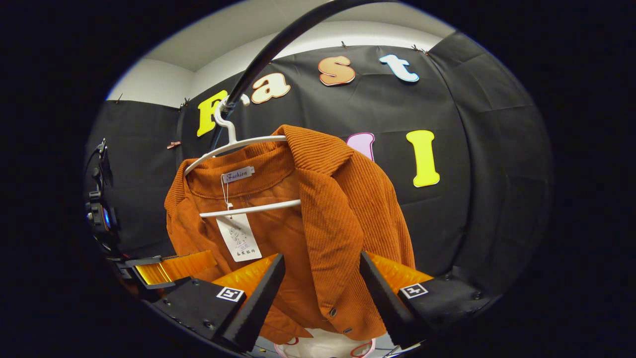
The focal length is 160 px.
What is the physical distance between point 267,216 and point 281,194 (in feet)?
0.140

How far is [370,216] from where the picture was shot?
16.7 centimetres

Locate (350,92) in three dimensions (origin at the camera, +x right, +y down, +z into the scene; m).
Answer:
(0.154, -0.514, 0.657)

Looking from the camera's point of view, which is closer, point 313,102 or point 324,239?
point 324,239

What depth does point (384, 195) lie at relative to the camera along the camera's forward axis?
0.175 m

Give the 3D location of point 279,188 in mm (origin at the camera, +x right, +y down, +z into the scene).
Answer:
(-51, 7, 204)

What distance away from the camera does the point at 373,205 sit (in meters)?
0.169

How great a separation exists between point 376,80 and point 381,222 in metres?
0.849

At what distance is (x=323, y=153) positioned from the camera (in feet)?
0.572

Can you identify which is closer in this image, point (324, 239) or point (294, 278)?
point (324, 239)

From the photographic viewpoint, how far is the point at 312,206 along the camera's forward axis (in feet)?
0.551

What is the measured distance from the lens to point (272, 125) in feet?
2.339

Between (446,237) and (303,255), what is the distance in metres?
0.855

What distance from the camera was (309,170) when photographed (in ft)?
0.545

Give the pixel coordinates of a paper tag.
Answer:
(238, 238)

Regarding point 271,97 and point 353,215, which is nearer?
point 353,215

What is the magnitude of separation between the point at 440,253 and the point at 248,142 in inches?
40.71

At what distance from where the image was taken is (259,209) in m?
0.198
